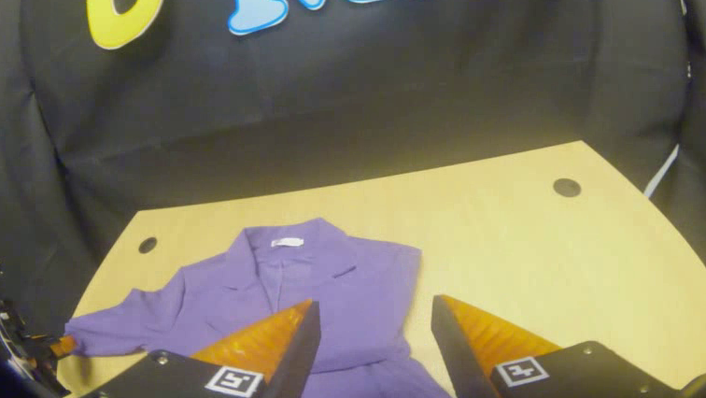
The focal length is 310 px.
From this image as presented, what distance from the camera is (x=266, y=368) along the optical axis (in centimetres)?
8.8

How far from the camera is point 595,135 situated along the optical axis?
1.797ft

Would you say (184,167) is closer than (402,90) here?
No

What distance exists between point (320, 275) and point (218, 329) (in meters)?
0.174

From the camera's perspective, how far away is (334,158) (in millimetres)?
594

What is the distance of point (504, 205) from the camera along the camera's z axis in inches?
18.50

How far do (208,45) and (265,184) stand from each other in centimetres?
35.8

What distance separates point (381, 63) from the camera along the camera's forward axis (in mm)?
461

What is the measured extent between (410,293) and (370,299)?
4.8cm

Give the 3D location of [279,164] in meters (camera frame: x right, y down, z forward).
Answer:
(-0.154, -0.078, 0.608)

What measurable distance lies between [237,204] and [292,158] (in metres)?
0.189

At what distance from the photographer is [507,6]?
0.380 metres

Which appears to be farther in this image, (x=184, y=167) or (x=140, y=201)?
(x=140, y=201)

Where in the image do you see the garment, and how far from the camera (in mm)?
(328, 290), 380 mm

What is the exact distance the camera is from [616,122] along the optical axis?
1.597ft

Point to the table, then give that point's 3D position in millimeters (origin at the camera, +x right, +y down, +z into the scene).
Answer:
(560, 262), at (292, 112, 344)

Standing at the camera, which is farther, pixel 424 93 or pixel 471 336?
pixel 424 93

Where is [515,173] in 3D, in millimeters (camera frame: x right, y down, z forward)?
(321, -51, 530)

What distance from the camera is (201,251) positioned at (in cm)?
54.0
